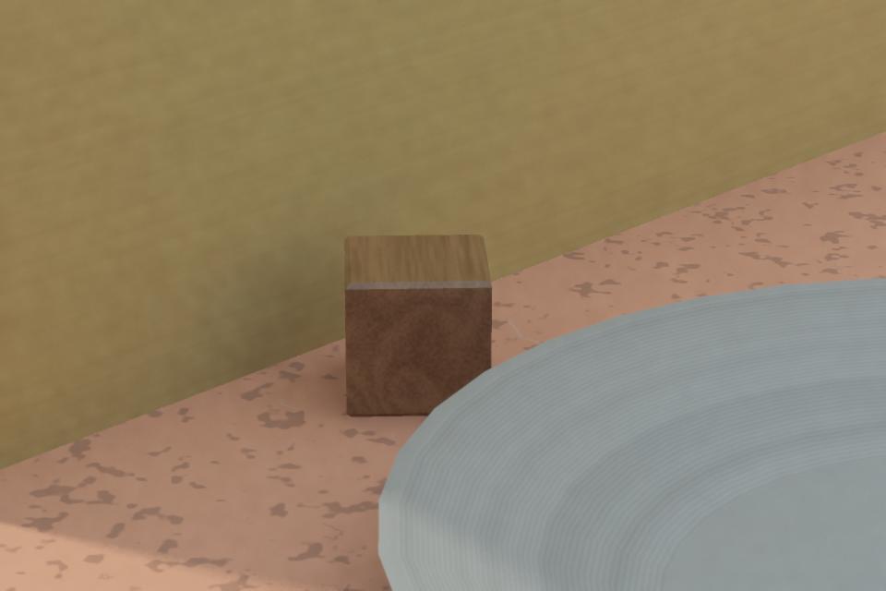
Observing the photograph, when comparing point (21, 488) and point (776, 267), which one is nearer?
point (21, 488)

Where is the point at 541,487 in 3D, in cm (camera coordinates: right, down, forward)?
(1.8, 3.5, 45.4)

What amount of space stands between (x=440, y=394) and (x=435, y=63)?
8.3cm

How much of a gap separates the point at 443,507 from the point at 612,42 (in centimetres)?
19.6

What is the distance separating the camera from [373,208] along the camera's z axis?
55.2 cm

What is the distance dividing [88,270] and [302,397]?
57 millimetres

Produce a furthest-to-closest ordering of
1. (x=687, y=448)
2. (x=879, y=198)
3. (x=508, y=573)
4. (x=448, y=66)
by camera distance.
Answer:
(x=879, y=198) > (x=448, y=66) > (x=687, y=448) > (x=508, y=573)

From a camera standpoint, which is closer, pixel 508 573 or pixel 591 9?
pixel 508 573

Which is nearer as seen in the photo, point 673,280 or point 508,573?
point 508,573

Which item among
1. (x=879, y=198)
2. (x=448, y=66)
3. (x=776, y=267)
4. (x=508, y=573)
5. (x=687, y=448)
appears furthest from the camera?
(x=879, y=198)

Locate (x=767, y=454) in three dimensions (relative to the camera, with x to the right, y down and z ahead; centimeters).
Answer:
(6.3, 3.1, 48.4)

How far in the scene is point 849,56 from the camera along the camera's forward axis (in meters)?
0.676

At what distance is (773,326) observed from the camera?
51.4 cm

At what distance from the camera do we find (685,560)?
44.8cm

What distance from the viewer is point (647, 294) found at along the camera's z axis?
58.2 cm

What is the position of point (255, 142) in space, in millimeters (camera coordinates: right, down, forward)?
(-39, -32, 520)

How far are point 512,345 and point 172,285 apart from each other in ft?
0.269

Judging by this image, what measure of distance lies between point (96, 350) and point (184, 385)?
0.088ft

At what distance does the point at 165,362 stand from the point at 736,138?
0.634 feet

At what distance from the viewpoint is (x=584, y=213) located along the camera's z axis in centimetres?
60.8

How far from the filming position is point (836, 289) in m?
0.524

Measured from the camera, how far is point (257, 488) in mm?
484

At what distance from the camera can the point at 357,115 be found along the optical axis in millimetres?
541
